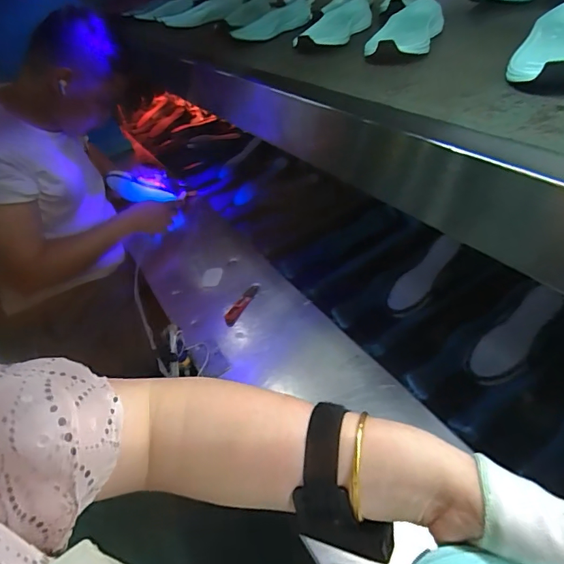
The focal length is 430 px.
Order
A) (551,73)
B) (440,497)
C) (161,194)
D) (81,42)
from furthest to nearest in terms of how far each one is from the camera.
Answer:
(161,194), (81,42), (551,73), (440,497)

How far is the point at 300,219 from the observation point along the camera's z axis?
108.3 centimetres

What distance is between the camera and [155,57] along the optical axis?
869 millimetres

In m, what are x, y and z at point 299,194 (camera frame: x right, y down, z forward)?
(0.045, -0.240, 1.125)

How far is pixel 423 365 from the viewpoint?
75.9 centimetres

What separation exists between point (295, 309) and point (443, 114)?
19.29 inches

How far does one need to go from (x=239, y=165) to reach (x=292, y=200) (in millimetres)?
317

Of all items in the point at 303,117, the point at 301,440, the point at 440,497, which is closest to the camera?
the point at 440,497

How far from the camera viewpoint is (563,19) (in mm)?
481

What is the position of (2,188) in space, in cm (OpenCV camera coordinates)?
(-54.4, -18.5, 80.5)

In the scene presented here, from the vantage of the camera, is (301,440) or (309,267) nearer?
(301,440)

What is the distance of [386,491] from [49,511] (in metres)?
0.182

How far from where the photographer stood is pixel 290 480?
292 mm

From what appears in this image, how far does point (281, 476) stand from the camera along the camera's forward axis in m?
0.293

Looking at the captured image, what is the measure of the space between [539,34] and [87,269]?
1.005 metres

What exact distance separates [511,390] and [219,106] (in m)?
0.698

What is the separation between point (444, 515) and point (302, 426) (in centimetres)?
9.1

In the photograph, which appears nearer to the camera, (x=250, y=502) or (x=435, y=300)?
(x=250, y=502)

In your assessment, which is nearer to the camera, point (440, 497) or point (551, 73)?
point (440, 497)

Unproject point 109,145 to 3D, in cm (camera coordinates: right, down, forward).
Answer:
(-63.5, -50.6, 150.3)

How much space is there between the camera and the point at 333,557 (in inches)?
21.59

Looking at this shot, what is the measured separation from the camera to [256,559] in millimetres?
546

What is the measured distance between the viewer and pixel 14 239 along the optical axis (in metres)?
0.939
